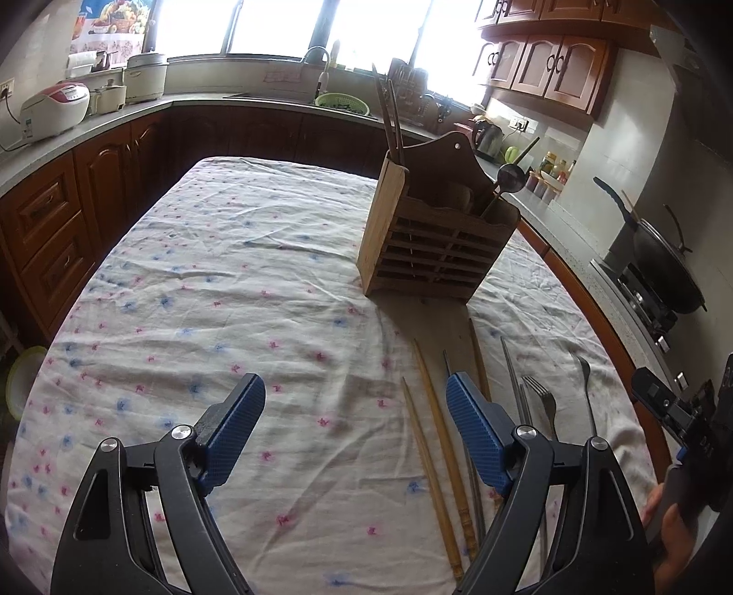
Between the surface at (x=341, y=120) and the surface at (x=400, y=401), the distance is 133 cm.
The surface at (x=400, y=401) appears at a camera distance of 22 cm.
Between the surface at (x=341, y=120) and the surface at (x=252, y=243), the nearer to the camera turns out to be the surface at (x=252, y=243).
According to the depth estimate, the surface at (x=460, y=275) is 31 cm from the camera.
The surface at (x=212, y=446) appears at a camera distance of 7 cm.
